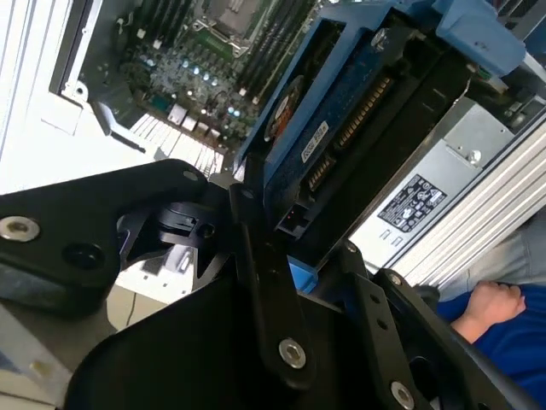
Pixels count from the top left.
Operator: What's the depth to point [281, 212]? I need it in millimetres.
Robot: 116 mm
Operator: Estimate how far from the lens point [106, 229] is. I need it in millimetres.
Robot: 75 mm
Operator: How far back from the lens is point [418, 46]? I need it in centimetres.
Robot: 9.2 cm
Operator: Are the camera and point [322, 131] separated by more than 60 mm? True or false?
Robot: true
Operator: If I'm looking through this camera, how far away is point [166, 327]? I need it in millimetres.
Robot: 67 mm
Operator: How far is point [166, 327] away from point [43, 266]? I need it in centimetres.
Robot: 2.5 cm
